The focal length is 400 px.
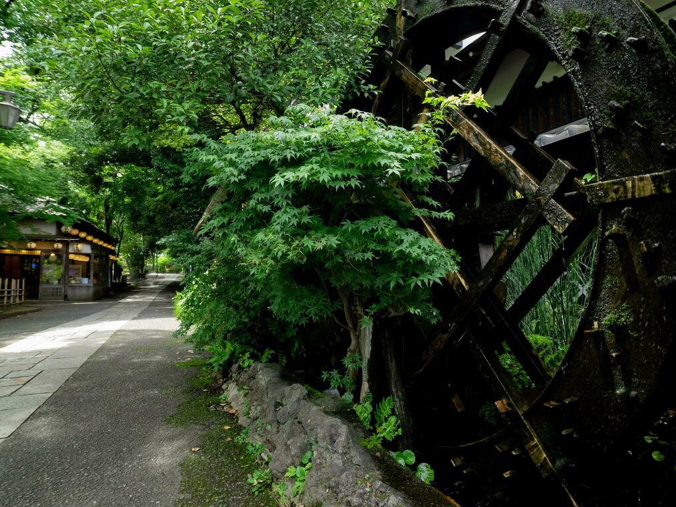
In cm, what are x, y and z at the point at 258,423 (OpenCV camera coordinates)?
(-67, 150, 363)

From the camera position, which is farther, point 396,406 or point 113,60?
point 113,60

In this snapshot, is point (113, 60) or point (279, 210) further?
point (113, 60)

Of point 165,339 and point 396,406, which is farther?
point 165,339

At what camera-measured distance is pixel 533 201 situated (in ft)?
8.31

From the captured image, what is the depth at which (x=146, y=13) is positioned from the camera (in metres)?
3.67

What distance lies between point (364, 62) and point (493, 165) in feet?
7.14

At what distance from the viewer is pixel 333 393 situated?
3.61 meters

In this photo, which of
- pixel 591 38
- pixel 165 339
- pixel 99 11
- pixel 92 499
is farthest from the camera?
pixel 165 339

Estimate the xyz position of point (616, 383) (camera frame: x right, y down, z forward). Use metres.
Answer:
(1.60, 0.74, 2.09)

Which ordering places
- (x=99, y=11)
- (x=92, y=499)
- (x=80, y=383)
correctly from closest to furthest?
(x=92, y=499) → (x=99, y=11) → (x=80, y=383)

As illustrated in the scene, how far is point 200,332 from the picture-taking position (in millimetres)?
4853

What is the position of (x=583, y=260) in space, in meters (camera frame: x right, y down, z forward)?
(2.58, 0.07, 3.88)

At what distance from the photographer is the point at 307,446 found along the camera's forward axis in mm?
2782

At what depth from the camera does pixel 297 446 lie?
2868mm

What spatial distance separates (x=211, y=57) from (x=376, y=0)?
7.08 feet

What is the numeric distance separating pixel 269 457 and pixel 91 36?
12.8 ft

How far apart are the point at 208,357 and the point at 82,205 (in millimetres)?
13930

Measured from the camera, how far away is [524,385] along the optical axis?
12.0 ft

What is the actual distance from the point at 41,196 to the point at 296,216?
13.1m

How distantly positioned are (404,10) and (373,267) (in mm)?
2831

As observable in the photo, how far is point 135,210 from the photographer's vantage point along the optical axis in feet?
46.0

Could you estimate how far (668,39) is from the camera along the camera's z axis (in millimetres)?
2160
